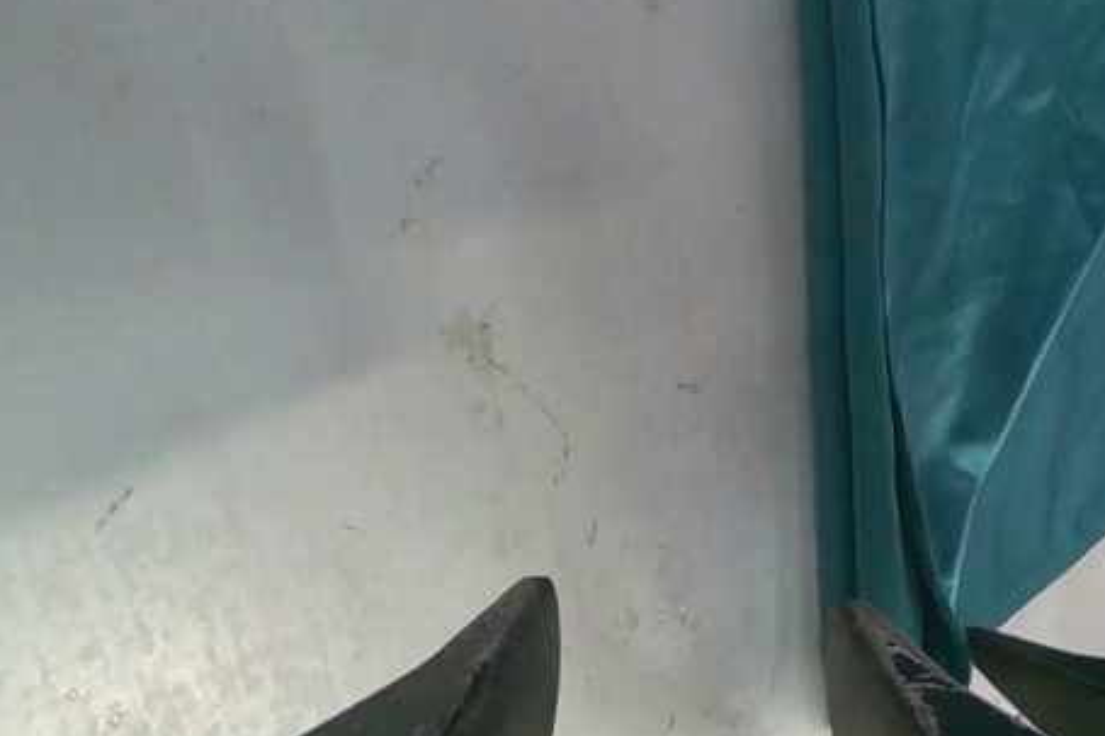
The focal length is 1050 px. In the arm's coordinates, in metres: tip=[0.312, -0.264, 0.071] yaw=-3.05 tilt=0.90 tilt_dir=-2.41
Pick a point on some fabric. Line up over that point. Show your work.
Fabric: pixel (1028, 35)
Where the gripper would land: (446, 500)
Gap right in the picture ≈ 0.180 m
Gap up in the picture ≈ 0.080 m
Picture right, in the arm's axes = (cos(yaw), sin(yaw)) = (cos(-3.05), sin(-3.05)) = (-0.996, -0.091)
Picture up, in the arm's axes = (-sin(yaw), cos(yaw)) = (0.091, -0.996)
Move = gap right * picture right + gap up * picture up = 0.180 * (-0.996, -0.091) + 0.080 * (0.091, -0.996) = (-0.172, -0.096) m
New position = tip + move = (0.312, -0.264) + (-0.172, -0.096) = (0.140, -0.360) m
Distance to move = sqrt((-0.172)^2 + (-0.096)^2) = 0.197 m
Lined up before the move (within 0.02 m)? 0.197 >= 0.02, so no
